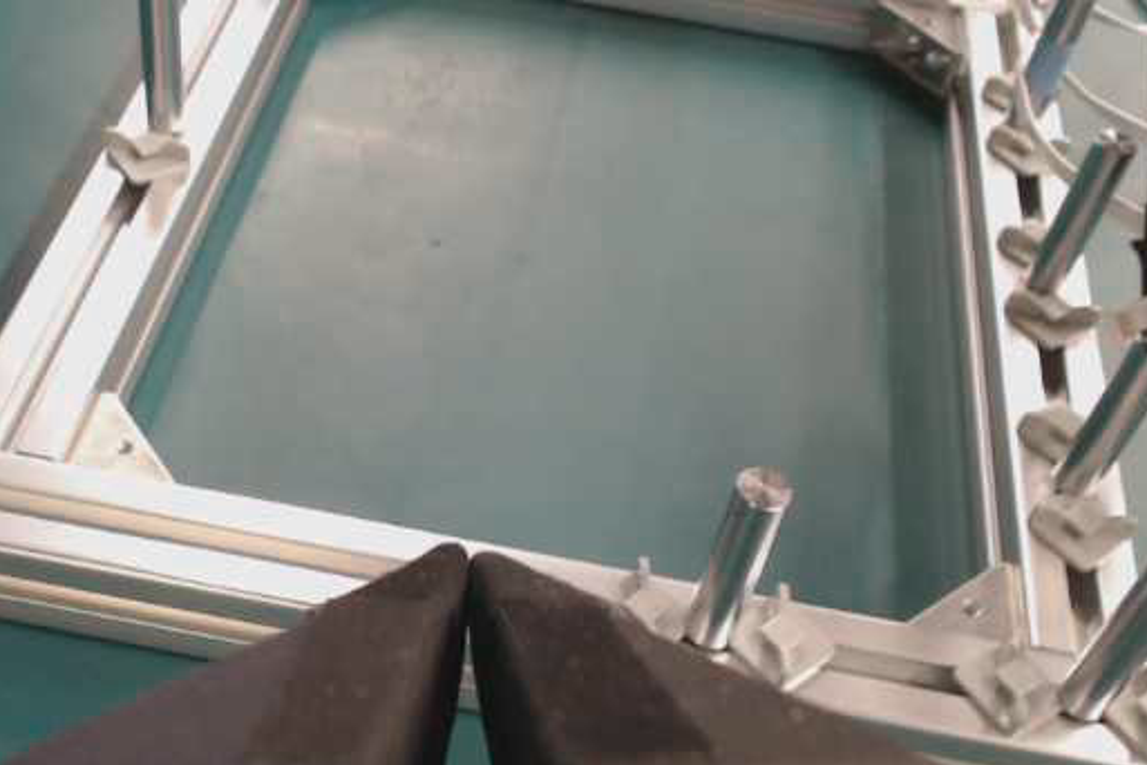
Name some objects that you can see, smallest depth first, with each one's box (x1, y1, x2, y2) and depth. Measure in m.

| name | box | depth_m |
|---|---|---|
| silver metal rod | [686, 468, 791, 651] | 0.309 |
| metal clip | [955, 644, 1060, 736] | 0.337 |
| metal clip | [731, 584, 836, 691] | 0.340 |
| metal clip | [617, 557, 686, 642] | 0.347 |
| metal clip | [1031, 494, 1136, 573] | 0.368 |
| silver metal rod | [1026, 130, 1138, 295] | 0.392 |
| metal clip | [1017, 403, 1084, 465] | 0.392 |
| metal clip | [1006, 289, 1100, 349] | 0.418 |
| silver metal rod | [139, 0, 186, 134] | 0.419 |
| metal clip | [997, 219, 1046, 271] | 0.441 |

